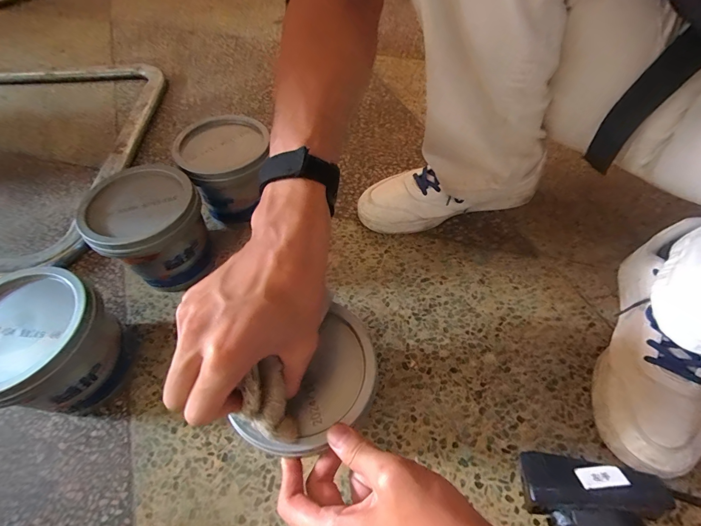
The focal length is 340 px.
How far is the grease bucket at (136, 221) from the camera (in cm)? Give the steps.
Endpoints: (77, 229), (208, 230)
Real size ≈ 16.4 cm
Apparent size = √((208 − 77)² + (230 − 229)²) = 131 px
Depth = focal length × real size / apparent size = 340 × 16.4 / 131 = 42.6 cm
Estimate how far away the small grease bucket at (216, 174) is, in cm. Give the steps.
Endpoints: (225, 115), (225, 224)
Real size ≈ 15.5 cm
Apparent size = 224 − 115 = 109 px
Depth = focal length × real size / apparent size = 340 × 15.5 / 109 = 48.3 cm
